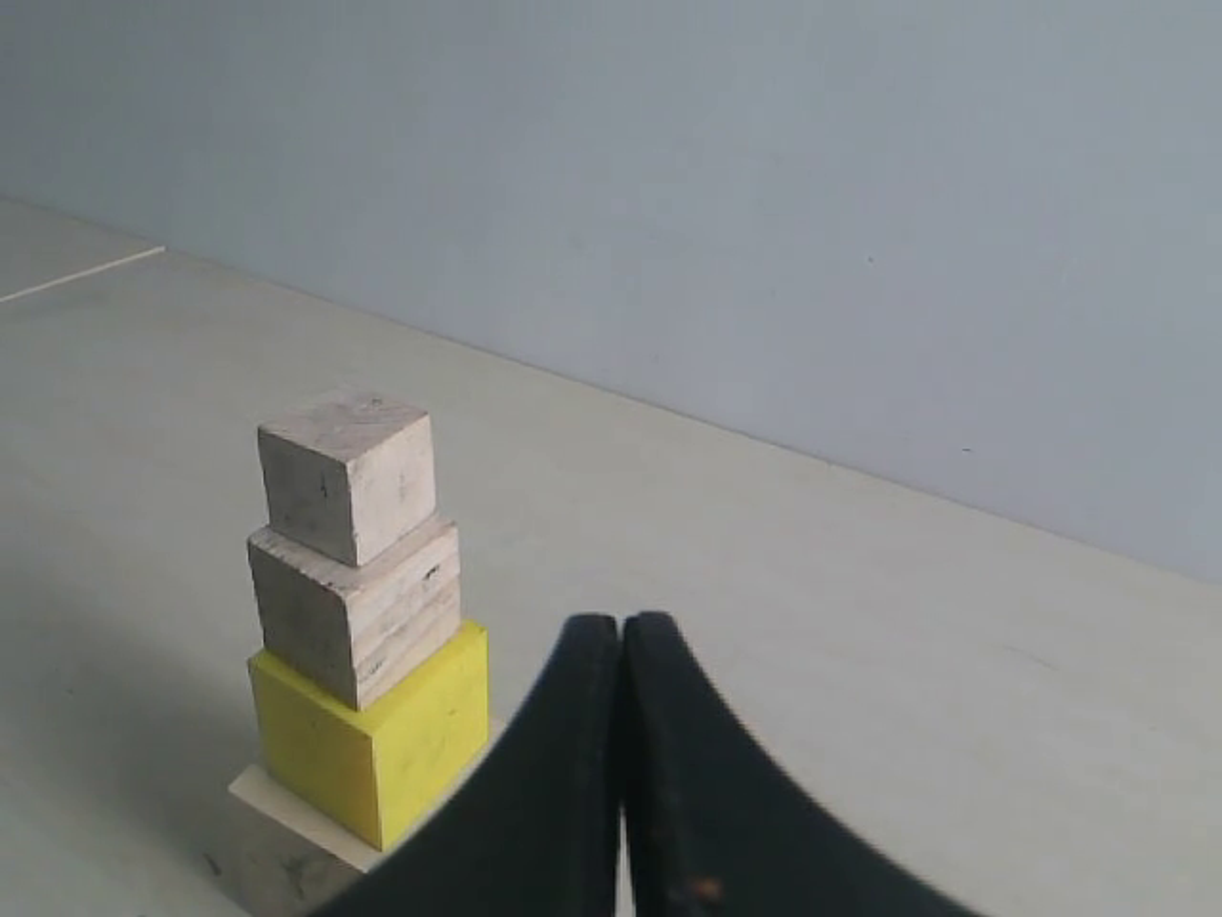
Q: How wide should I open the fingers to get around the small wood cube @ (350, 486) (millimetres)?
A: 53 mm
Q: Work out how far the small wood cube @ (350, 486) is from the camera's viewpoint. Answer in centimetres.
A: 28.4 cm
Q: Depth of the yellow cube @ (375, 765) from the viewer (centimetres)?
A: 31.6 cm
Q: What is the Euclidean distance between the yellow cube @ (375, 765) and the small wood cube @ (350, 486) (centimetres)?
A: 10.0 cm
